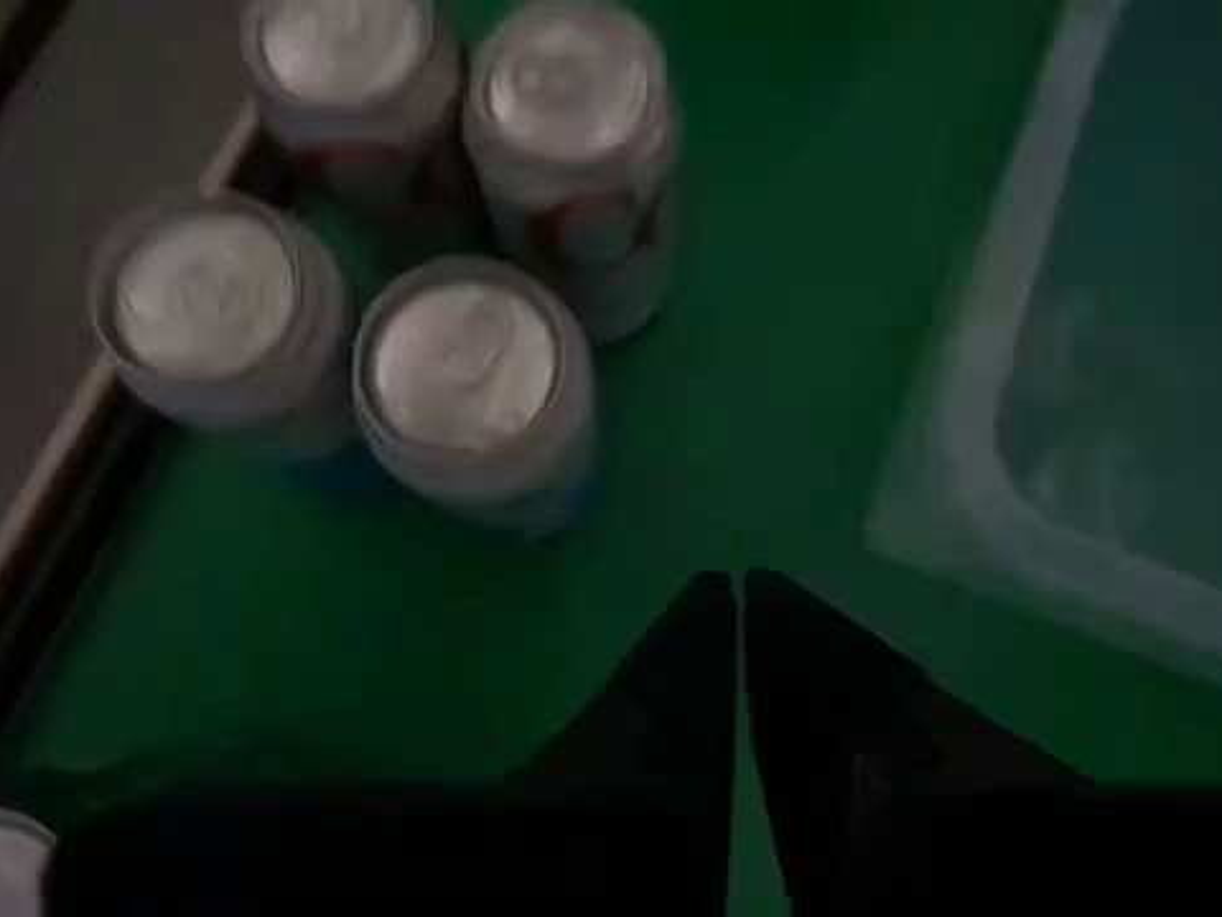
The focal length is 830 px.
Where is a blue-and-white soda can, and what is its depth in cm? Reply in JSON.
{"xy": [220, 291], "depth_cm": 21.6}
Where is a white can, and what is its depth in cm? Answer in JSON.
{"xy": [474, 385], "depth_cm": 21.3}
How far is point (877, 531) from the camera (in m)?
0.331
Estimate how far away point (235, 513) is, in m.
0.326
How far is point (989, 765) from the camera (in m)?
0.058
